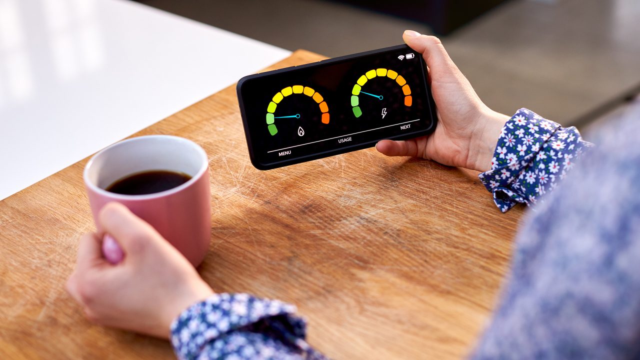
Taking its longest dimension, the smartphone measures about six inches.
A grasp on the pink ceramic mug @ [162, 205] requires a jaw opening of about four inches.
From the image, the width of the smartphone is estimated at three inches.
Between the smartphone and the shirt cuff @ [235, 320], the nearer to the camera turns out to be the shirt cuff.
From the lens, the pink ceramic mug @ [162, 205] is about twenty-four inches away.
